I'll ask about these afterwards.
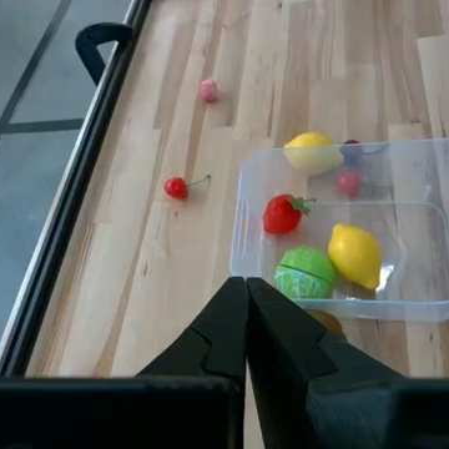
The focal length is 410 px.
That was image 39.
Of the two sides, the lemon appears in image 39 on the right.
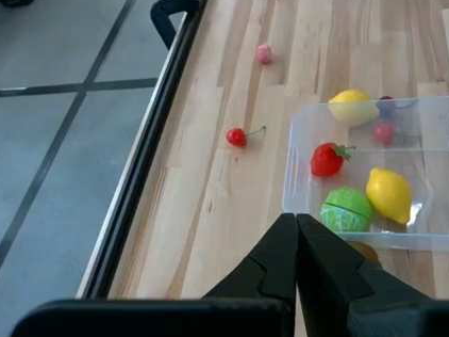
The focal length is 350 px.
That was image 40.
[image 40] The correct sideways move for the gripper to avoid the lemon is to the left.
